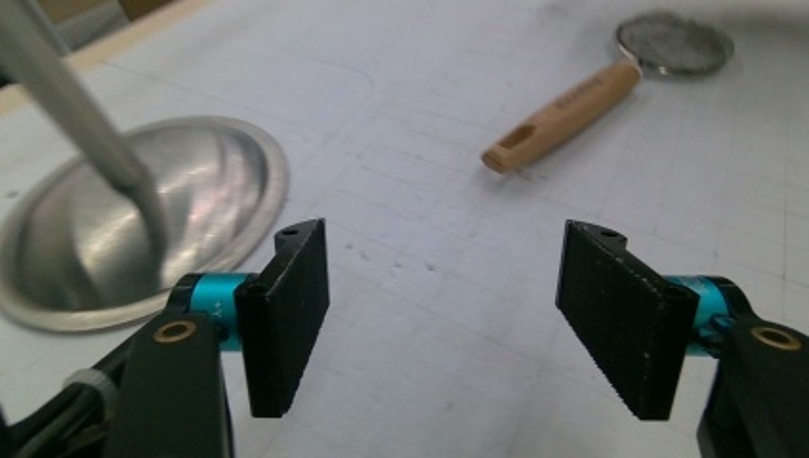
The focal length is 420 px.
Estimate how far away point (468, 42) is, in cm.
30.4
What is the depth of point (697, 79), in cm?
25.6
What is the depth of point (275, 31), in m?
0.34
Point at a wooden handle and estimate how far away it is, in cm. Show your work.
Location: (582, 104)
Edges: (552, 101), (574, 133)
Span in the image = √((574 - 552)² + (133 - 101)²) = 39 px
True span ≈ 2.0 cm
Depth = focal length · true span / span in the image = 420 · 2.0 / 39 = 21.5 cm
